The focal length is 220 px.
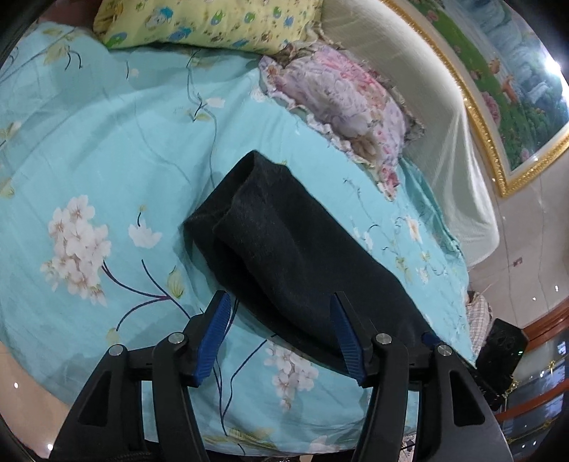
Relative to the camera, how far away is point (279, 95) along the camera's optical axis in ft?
1.171

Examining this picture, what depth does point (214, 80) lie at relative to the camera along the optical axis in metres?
0.255

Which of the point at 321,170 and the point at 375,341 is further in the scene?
the point at 321,170

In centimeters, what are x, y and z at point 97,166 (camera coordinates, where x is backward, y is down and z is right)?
(-11.9, -5.6, -14.1)

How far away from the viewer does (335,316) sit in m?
0.106

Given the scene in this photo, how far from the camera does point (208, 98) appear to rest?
8.95 inches

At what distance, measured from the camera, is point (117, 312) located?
0.346 ft

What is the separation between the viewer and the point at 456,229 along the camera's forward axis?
739 millimetres

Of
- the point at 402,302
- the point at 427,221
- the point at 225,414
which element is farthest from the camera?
the point at 427,221

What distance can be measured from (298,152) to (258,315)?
257mm

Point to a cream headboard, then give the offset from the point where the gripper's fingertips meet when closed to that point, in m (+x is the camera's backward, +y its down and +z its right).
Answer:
[427,107], offset (-0.316, -0.420, 0.431)

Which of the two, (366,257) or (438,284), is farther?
(438,284)

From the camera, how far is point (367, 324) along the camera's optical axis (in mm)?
86

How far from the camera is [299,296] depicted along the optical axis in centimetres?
16.6

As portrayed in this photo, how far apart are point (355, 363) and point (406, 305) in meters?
0.288

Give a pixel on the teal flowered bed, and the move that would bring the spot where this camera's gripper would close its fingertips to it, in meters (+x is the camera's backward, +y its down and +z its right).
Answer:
(107, 142), offset (0.003, -0.115, -0.143)

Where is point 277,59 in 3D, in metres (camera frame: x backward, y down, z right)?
(-0.365, -0.396, -0.005)

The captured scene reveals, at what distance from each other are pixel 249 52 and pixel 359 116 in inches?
11.03

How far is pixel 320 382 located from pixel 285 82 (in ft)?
1.628

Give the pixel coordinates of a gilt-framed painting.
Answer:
(498, 71)
